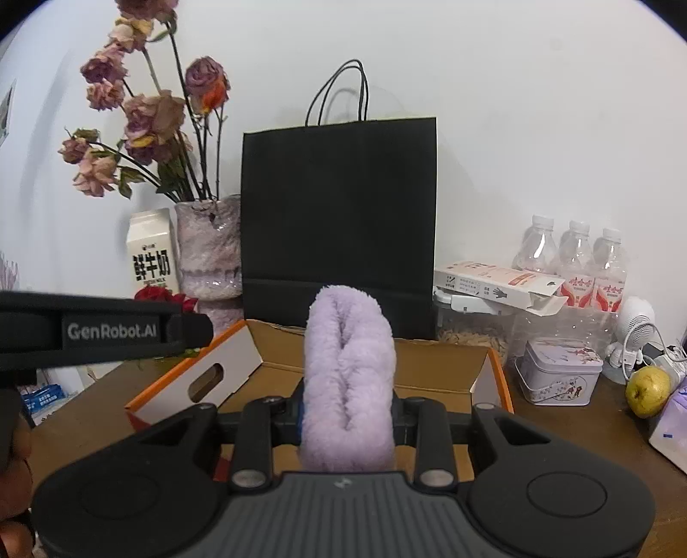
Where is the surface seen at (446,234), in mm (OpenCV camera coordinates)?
(146, -108, 433)

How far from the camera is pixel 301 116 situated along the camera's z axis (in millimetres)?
424

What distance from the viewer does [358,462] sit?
83mm

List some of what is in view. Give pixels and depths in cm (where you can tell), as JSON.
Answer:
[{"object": "fluffy purple slipper", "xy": [349, 378], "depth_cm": 10.5}, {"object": "rose", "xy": [161, 296]}, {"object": "pear", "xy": [649, 391]}, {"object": "tin", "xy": [558, 369], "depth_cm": 31.5}]

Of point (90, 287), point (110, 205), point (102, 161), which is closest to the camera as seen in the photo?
point (102, 161)

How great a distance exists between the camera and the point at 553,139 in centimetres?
33.5

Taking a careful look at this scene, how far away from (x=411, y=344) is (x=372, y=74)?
0.387 meters

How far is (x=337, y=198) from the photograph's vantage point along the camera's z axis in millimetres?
349

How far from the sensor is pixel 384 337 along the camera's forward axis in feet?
0.395

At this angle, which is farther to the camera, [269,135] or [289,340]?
[289,340]

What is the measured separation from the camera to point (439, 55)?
1.103 ft

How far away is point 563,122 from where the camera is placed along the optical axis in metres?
0.320

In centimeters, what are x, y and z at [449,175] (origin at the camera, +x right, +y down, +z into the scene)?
(14.7, -18.7, 40.2)

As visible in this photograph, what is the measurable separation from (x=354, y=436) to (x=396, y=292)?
28.6 centimetres

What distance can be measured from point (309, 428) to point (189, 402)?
0.892 ft

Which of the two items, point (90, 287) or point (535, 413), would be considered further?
point (90, 287)

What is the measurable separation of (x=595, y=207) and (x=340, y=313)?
456mm

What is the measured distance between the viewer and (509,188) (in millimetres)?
383
